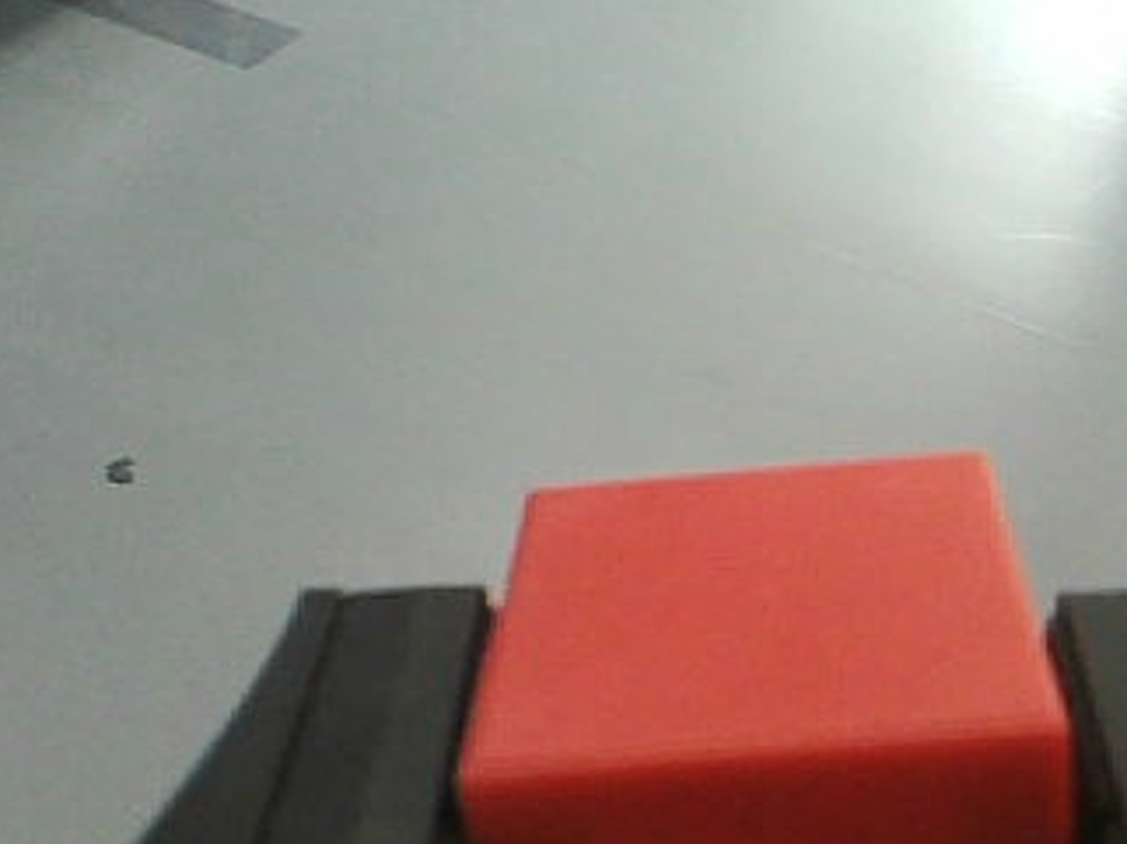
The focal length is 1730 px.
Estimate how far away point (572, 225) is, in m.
2.063
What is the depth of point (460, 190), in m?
2.086
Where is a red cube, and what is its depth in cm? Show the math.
Pixel: (768, 772)
Edges: (463, 796), (1072, 796)
Size in the image = 1072 - 463 = 609 px
Physical size ≈ 3.2 cm
Depth = focal length × physical size / size in the image = 1730 × 3.2 / 609 = 9.1 cm
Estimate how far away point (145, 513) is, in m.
1.552
